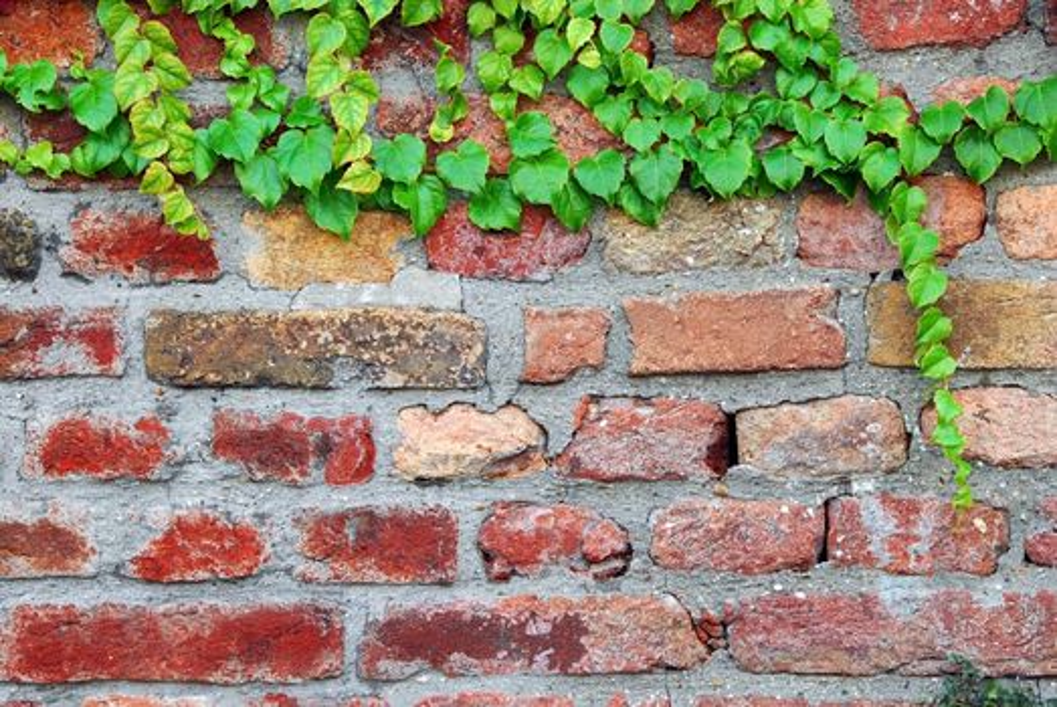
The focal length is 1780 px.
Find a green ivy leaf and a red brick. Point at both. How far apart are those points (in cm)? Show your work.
Green ivy leaf: pixel (306, 156), depth ≈ 122.9 cm
Red brick: pixel (534, 639), depth ≈ 126.4 cm
Gap across the image ≈ 37.5 cm
Depth gap = 126.4 − 122.9 = 3.5 cm
Total distance = √(gap across the image² + depth gap²) = √(37.5² + 3.5²) = 37.7 cm
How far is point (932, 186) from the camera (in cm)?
124.1
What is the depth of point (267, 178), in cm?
123.5
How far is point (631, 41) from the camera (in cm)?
123.1
